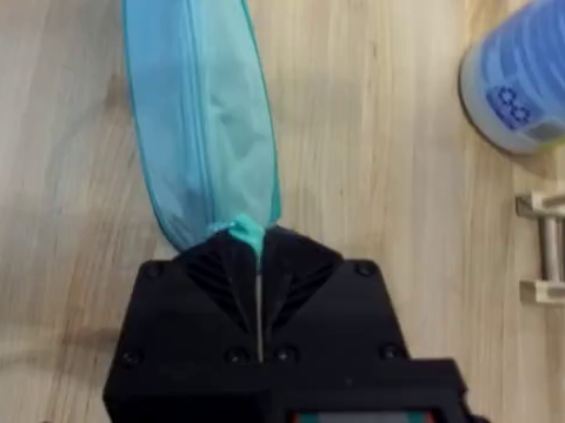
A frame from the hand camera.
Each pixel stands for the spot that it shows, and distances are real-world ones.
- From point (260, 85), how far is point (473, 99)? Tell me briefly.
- About 0.195 meters, straight-line.
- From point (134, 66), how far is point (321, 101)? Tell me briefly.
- About 0.138 meters, straight-line.
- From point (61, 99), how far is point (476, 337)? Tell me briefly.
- About 0.333 meters, straight-line.
